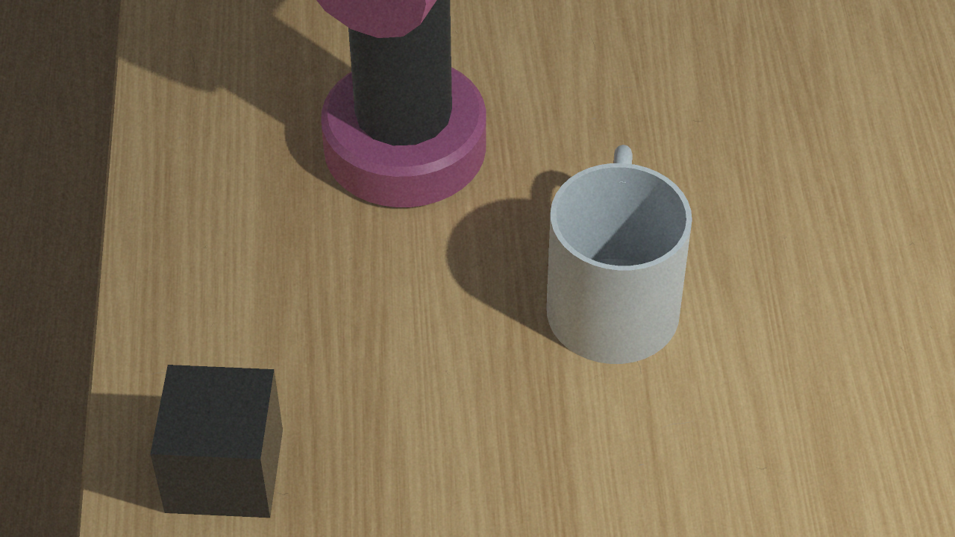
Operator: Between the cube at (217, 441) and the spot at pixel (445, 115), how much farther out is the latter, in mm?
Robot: 156
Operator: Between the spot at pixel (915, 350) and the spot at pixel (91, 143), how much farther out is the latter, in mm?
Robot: 1126
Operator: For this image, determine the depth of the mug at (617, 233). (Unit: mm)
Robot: 1079
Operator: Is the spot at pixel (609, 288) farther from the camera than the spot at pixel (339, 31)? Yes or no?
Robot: No
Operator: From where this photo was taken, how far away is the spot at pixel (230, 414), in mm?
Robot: 967
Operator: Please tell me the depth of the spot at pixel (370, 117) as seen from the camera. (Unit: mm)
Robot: 1101
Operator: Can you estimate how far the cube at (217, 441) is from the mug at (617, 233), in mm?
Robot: 264
